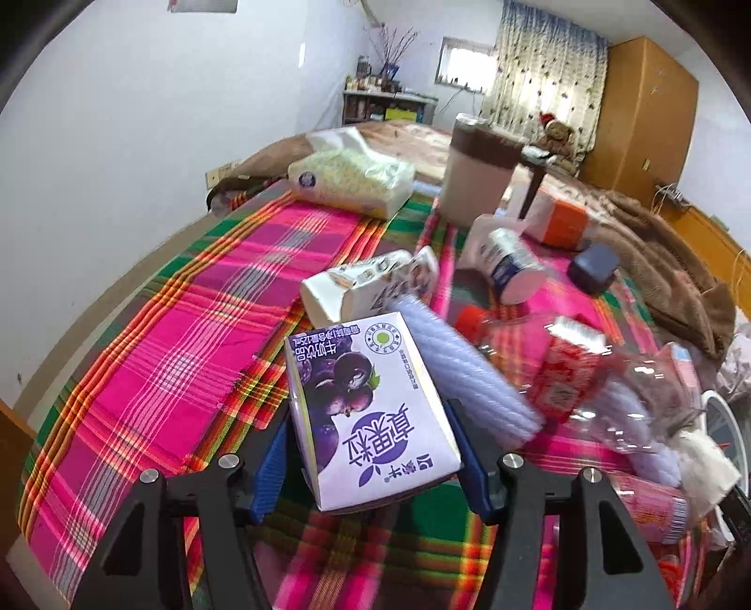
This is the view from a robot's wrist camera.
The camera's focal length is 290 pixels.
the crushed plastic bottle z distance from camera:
12.4 cm
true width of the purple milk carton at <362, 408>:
5.0 cm
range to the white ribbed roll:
14.3 cm
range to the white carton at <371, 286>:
15.3 cm
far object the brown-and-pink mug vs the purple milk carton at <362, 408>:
the brown-and-pink mug
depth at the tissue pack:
28.9 cm
